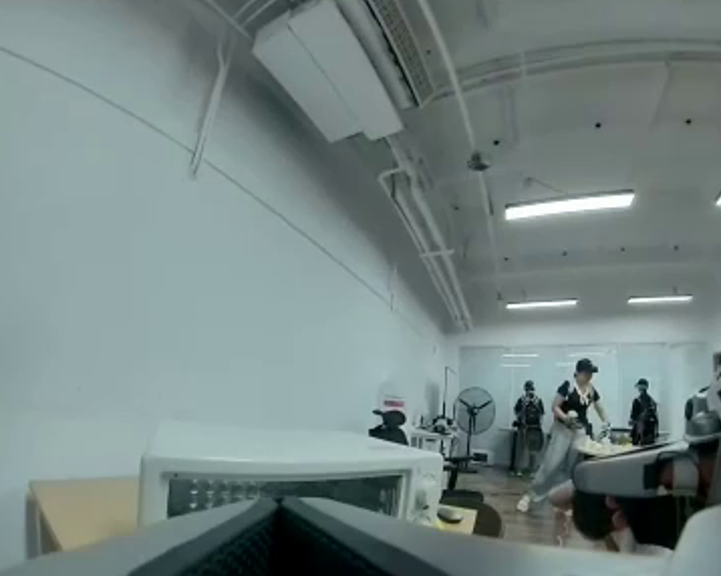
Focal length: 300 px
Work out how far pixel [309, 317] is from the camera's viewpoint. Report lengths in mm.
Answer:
1910 millimetres.
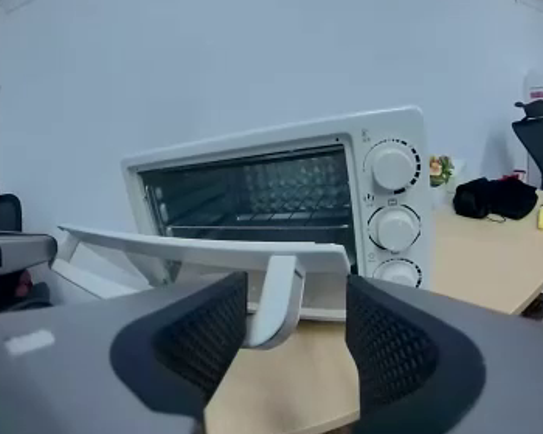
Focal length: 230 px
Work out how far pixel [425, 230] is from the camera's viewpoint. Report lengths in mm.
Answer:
207 millimetres.
